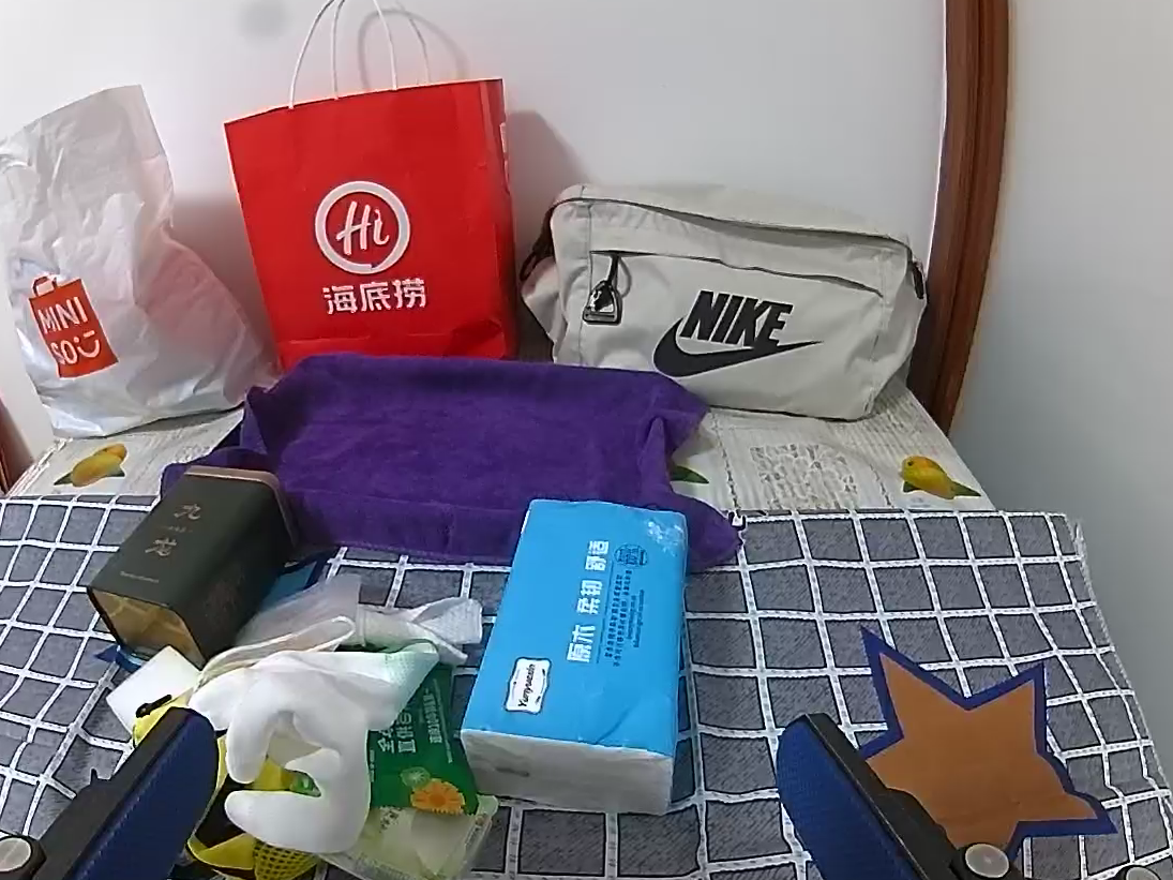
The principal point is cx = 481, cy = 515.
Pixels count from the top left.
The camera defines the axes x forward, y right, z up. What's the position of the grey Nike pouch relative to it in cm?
[49.6, 21.8, 18.6]
